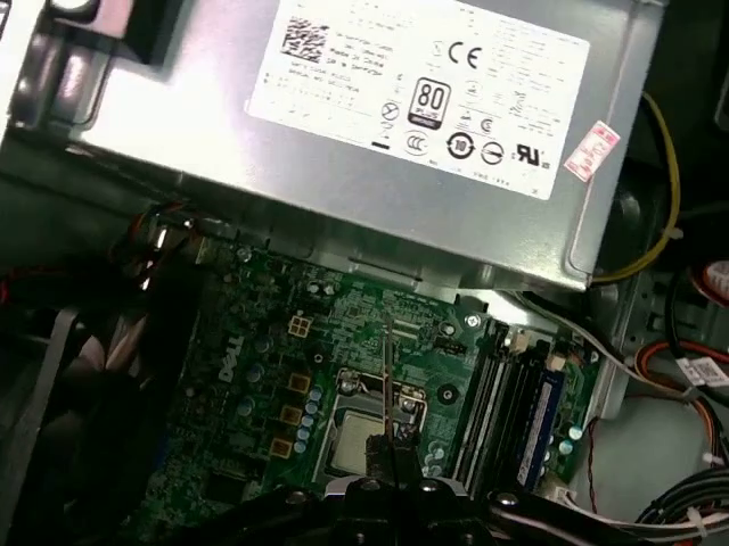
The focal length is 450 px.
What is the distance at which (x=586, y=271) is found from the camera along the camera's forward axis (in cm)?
11.2

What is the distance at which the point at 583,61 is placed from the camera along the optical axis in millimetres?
113

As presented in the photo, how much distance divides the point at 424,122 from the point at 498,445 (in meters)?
0.20

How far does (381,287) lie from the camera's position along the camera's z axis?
0.827 ft

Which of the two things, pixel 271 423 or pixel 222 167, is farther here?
pixel 271 423

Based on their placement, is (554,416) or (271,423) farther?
(271,423)

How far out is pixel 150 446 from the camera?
7.42 inches

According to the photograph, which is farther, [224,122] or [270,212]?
[270,212]

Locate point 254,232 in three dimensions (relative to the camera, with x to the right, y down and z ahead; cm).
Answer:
(-6.3, -2.6, 25.8)

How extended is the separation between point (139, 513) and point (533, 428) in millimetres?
219

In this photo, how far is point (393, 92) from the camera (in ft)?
0.36

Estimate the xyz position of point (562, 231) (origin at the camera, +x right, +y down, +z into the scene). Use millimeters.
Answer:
(49, -12, 112)

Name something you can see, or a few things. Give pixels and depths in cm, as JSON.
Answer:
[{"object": "silver power supply", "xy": [433, 125], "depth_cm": 11.2}, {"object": "blue stick", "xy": [542, 415], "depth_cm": 23.0}]

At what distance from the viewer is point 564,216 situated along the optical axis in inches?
4.42

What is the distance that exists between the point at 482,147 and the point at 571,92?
0.089 feet

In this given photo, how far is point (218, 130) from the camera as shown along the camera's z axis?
0.360ft

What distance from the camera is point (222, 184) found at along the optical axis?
0.11m

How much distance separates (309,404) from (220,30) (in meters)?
0.18
